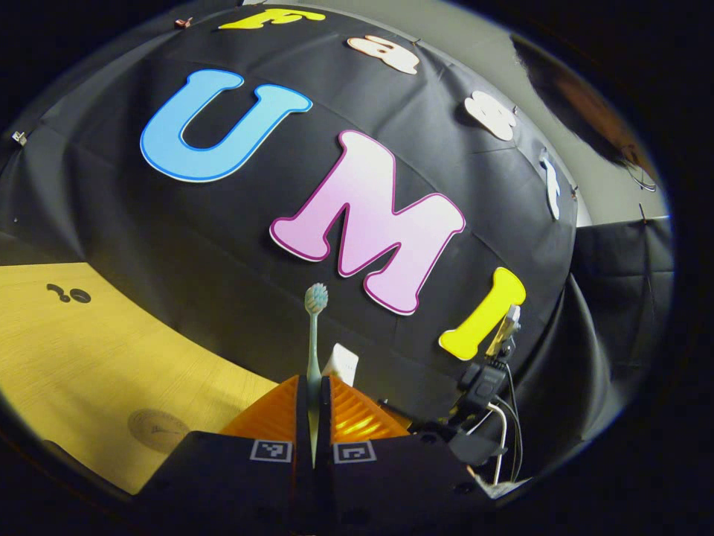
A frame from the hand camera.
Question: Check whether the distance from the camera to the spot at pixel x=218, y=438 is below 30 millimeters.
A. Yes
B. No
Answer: B.

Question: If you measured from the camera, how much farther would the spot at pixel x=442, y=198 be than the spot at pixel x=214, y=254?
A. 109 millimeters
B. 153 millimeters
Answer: A.

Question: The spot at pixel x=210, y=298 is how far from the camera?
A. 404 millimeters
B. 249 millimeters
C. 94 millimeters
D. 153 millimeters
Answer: A.

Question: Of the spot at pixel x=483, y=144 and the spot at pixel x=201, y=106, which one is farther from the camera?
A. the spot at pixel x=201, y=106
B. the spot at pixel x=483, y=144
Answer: B.

